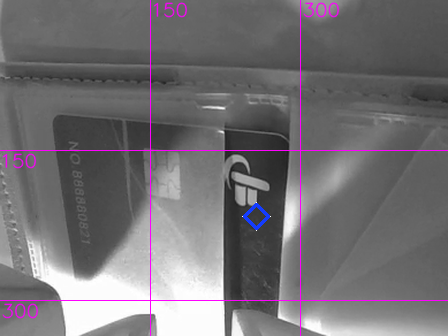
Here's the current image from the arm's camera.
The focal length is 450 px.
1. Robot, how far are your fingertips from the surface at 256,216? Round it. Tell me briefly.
Straight-line range from the fingertips to the surface at 256,216: 3 cm.
